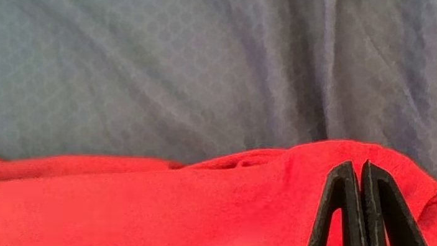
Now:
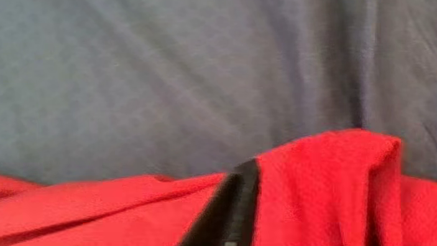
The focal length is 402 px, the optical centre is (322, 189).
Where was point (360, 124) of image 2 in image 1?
[324, 131]
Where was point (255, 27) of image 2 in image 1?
[229, 48]
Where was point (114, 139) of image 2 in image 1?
[108, 150]
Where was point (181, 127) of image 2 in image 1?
[167, 139]
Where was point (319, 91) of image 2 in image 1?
[285, 104]
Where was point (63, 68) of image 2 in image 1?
[62, 88]
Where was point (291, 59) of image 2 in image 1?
[261, 75]
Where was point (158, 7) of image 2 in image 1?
[143, 32]
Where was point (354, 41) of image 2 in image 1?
[316, 57]
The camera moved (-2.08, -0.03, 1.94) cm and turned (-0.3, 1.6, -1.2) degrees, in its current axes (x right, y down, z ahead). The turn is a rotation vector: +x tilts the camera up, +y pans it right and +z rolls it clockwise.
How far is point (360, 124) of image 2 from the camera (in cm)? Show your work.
In image 1: (324, 131)
Lens distortion: small
With the camera's turn undone = (324, 131) rotated by (0.3, -1.6, 1.2) degrees = (314, 129)
Parallax in x = 314 - 360 = -46 px
Pixels from centre = 314 - 322 = -8 px
Depth = (focal length · move right - pixels from centre · move ahead) / parallax = (402 · (-2.08) - (-8) · 1.94) / (-46) = (-836.16 - (-15.52)) / (-46) = -820.64 / (-46) = 17.8 cm
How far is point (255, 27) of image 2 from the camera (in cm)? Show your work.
In image 1: (229, 48)
Lens distortion: small
With the camera's turn undone = (229, 48) rotated by (0.3, -1.6, 1.2) degrees = (220, 43)
Parallax in x = 220 - 255 = -35 px
Pixels from centre = 220 - 322 = -102 px
Depth = (focal length · move right - pixels from centre · move ahead) / parallax = (402 · (-2.08) - (-102) · 1.94) / (-35) = (-836.16 - (-197.88)) / (-35) = -638.28 / (-35) = 18.2 cm
